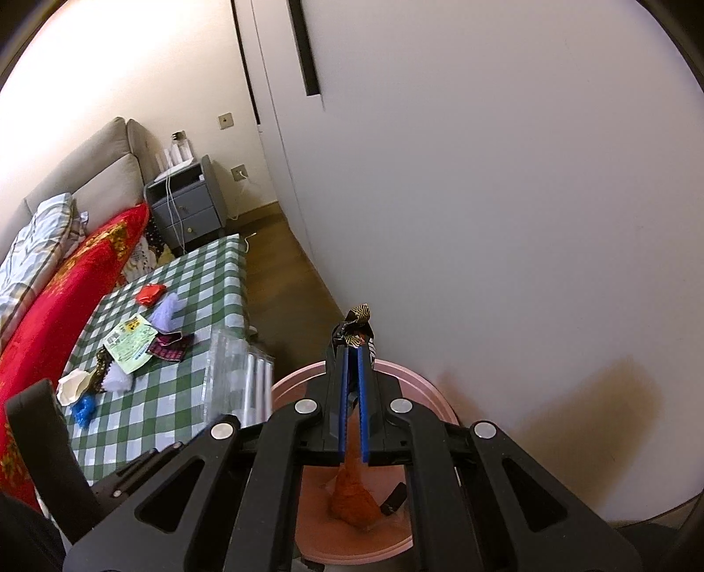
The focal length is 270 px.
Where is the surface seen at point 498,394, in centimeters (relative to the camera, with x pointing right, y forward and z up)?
(11.2, 17.4, -8.1)

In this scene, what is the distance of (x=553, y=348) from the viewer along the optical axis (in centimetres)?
11.1

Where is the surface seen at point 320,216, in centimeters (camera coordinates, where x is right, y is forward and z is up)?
(-6.5, 54.1, 15.0)

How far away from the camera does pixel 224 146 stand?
129.6cm

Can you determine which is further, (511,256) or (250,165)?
(250,165)

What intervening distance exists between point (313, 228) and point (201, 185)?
0.82 m

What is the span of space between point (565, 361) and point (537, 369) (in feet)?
0.08

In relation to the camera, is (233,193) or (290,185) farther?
(233,193)

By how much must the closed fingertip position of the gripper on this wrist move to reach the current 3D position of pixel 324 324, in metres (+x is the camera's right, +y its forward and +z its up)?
(-0.086, 0.685, -0.070)

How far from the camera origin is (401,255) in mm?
255

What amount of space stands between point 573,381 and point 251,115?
1721 mm

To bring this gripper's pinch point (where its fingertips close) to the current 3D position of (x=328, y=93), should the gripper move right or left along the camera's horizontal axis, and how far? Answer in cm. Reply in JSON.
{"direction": "left", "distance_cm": 2.8}

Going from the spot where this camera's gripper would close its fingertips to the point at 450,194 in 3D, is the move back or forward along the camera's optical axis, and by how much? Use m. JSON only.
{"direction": "forward", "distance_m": 0.022}

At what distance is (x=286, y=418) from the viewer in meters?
0.07

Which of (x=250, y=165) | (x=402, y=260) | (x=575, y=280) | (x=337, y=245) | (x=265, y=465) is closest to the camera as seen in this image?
(x=265, y=465)

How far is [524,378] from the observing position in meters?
0.14

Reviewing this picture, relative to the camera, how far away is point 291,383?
12.83 inches

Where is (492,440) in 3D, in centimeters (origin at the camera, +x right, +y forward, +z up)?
(4.0, 6.1, -4.3)

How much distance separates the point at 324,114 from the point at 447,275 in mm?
248

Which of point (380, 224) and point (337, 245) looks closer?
point (380, 224)

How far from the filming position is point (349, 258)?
1.469 feet

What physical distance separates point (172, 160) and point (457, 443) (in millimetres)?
1753

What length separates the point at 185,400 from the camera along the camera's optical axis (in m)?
0.27

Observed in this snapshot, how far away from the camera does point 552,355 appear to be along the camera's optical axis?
11.3 cm

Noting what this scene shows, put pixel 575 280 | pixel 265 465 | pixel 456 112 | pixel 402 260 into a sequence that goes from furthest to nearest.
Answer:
pixel 402 260 > pixel 456 112 > pixel 575 280 > pixel 265 465

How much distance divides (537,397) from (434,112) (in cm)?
18.5

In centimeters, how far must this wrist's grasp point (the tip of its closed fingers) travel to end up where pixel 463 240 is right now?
10.1
